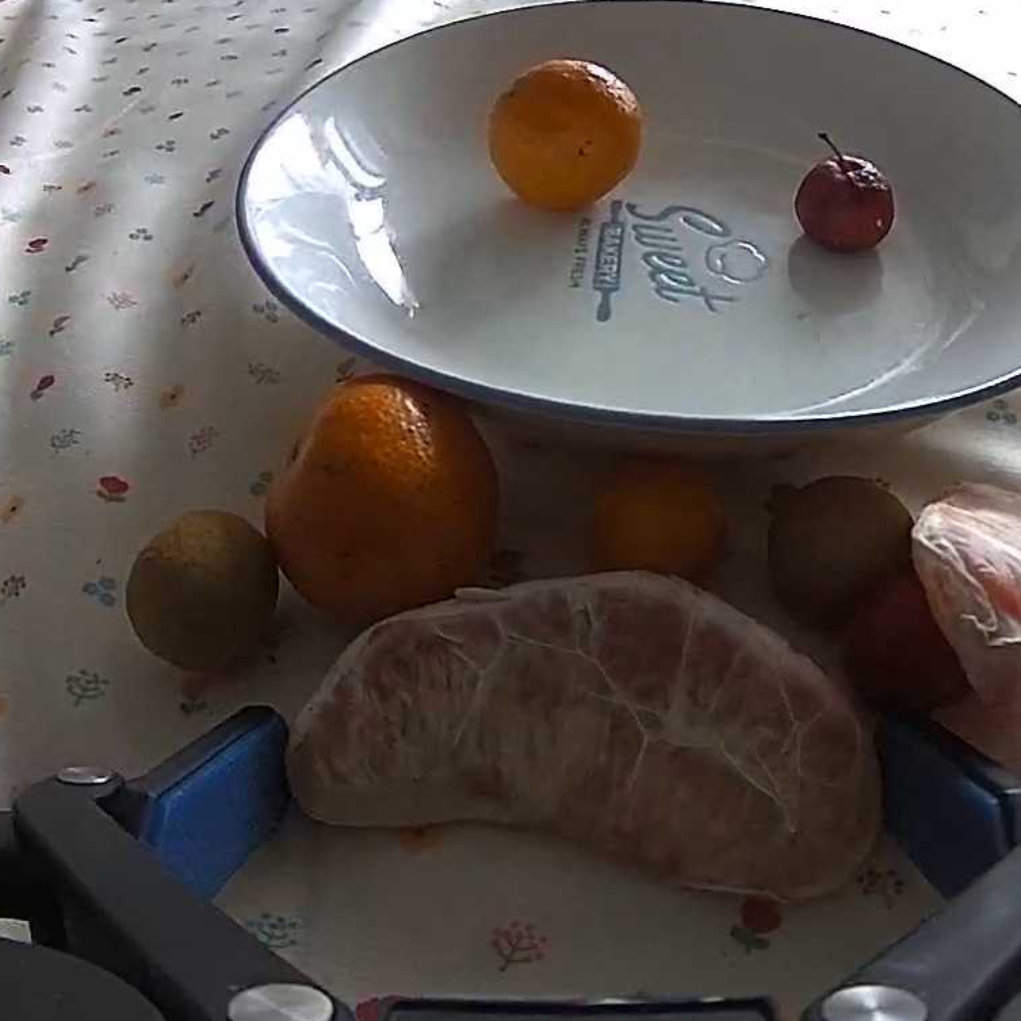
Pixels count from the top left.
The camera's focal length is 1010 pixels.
To bring the camera into contact with one of the brown fruit located at (840, 534) or the small red fruit located at (848, 210), which needs less travel?
the brown fruit

Scanning upward from the bottom edge of the image, which of the small red fruit located at (848, 210) or the brown fruit located at (840, 534) do you hit first?
the brown fruit

If the lens is focused on the brown fruit located at (840, 534), should I tell the photographer to turn the focus farther or nearer to sharpen the small red fruit located at (848, 210)?
farther

